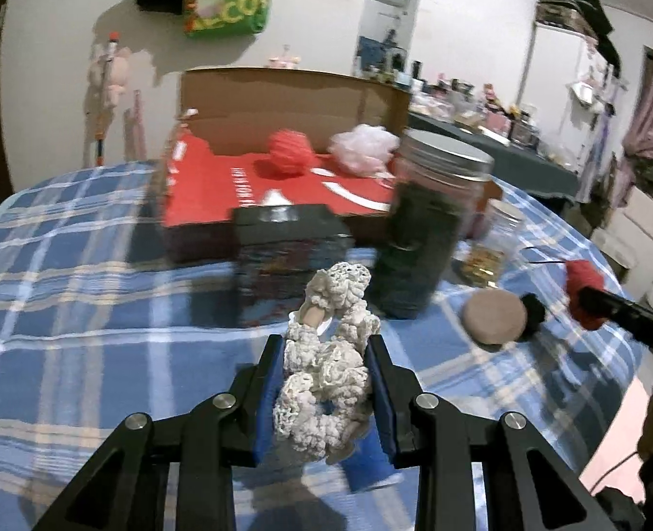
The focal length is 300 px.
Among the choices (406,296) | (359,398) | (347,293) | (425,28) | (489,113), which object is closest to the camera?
(359,398)

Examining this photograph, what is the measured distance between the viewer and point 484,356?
0.639 feet

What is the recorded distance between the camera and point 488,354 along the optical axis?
0.197 m

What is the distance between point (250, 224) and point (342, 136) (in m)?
0.303

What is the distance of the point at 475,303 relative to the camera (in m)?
0.226

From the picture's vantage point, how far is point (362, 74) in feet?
3.994

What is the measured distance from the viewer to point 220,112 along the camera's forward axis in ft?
1.217

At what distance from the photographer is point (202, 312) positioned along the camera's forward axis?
18.6 cm

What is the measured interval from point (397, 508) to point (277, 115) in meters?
0.468

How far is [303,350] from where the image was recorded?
11.1 cm

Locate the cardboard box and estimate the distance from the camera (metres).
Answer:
(277, 100), 0.391 metres

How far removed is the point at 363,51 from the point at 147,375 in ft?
4.897

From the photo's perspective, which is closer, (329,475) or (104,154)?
(329,475)

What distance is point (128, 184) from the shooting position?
1.026 feet

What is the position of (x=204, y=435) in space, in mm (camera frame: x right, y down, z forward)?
(-30, 42, 61)

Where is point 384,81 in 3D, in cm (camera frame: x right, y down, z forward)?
(27.7, -87.7, 121.1)

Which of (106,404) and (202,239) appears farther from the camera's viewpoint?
(202,239)

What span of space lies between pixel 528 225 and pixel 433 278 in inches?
14.11

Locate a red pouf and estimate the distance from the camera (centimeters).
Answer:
(290, 149), 34.1 centimeters
